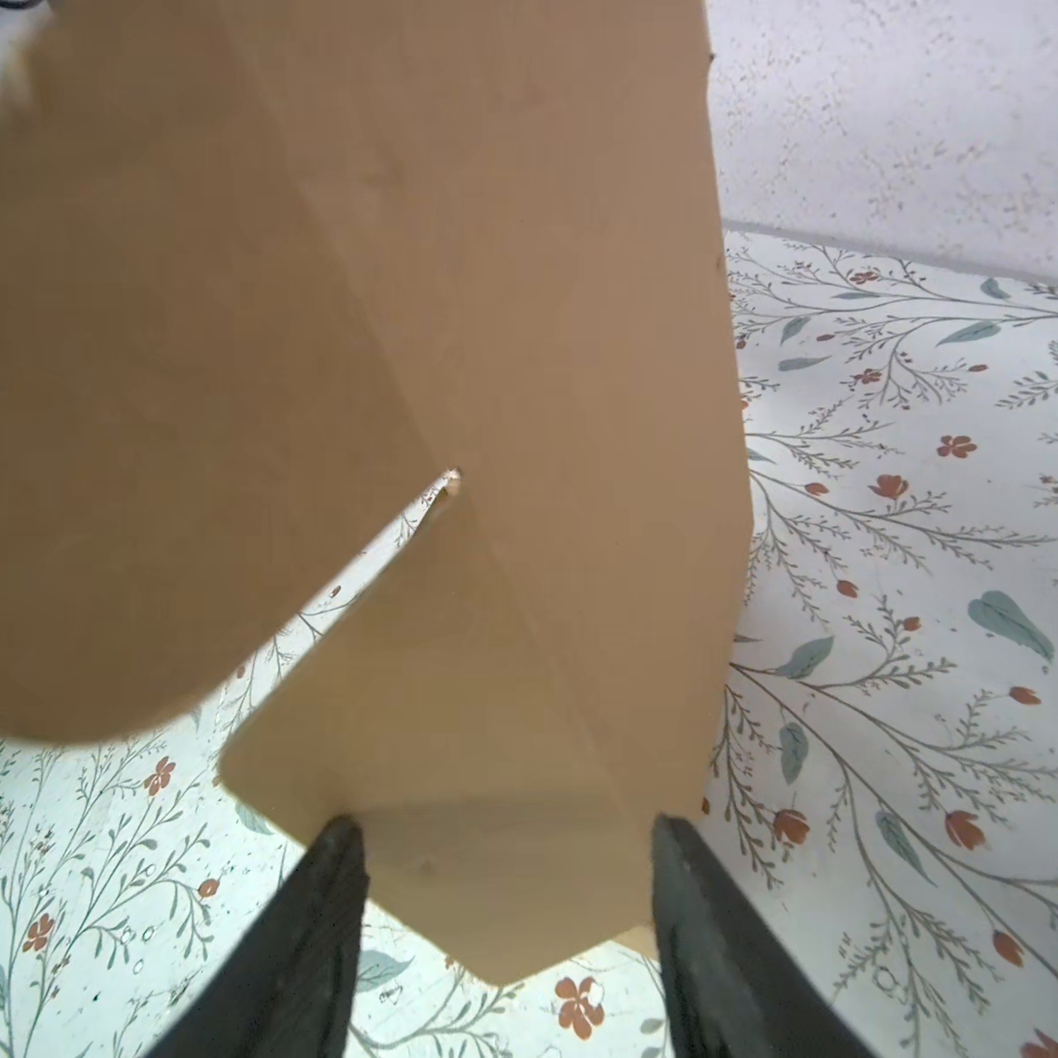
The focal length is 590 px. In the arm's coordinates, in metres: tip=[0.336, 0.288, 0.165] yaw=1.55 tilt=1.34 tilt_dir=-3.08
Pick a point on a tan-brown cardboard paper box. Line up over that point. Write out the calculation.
Tan-brown cardboard paper box: at (307, 251)
Spot straight below the gripper: (662, 1057)
Offset right in the picture ≈ 0.009 m (measured in the arm's xy plane; from this camera angle, the point appears left of the landing spot)
Offset up in the picture ≈ 0.015 m
Picture right, in the arm's axes = (cos(yaw), sin(yaw)) = (cos(1.55), sin(1.55)) = (0.021, 1.000)
Picture up, in the arm's axes = (-sin(yaw), cos(yaw)) = (-1.000, 0.021)
Move = offset right * picture right + offset up * picture up = 0.009 * (0.021, 1.000) + 0.015 * (-1.000, 0.021) = (-0.015, 0.009) m
Goal = tip + move = (0.336, 0.288) + (-0.015, 0.009) = (0.321, 0.297) m
Distance to move = sqrt((-0.015)^2 + 0.009^2) = 0.017 m
Lined up before the move (within 0.02 m)? 0.017 < 0.02, so yes
